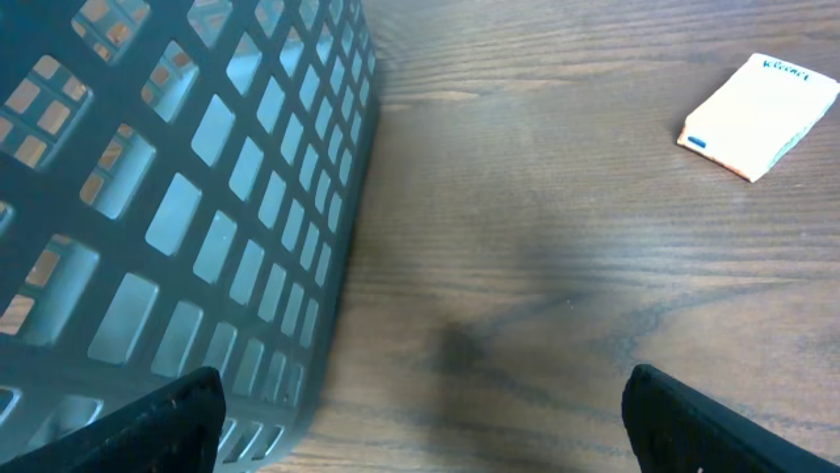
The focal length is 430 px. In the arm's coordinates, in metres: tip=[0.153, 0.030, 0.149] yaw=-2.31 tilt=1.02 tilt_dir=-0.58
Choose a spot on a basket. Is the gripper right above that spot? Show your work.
Basket: at (188, 112)
Going straight down, the gripper lands at: (491, 448)
Error right in the picture ≈ -0.073 m
Error up in the picture ≈ 0.084 m
Picture right, in the arm's axes = (cos(yaw), sin(yaw)) = (cos(-2.31), sin(-2.31)) = (-0.674, -0.739)
Picture up, in the arm's axes = (-sin(yaw), cos(yaw)) = (0.739, -0.674)
Move = error right × picture right + error up × picture up = -0.073 × (-0.674, -0.739) + 0.084 × (0.739, -0.674) = (0.111, -0.003) m
Goal = tip + move = (0.153, 0.030) + (0.111, -0.003) = (0.264, 0.027) m
Length of the move = √(0.111² + (-0.003)²) = 0.111 m
Lined up (within 0.02 m)? 0.111 ≥ 0.02, so no
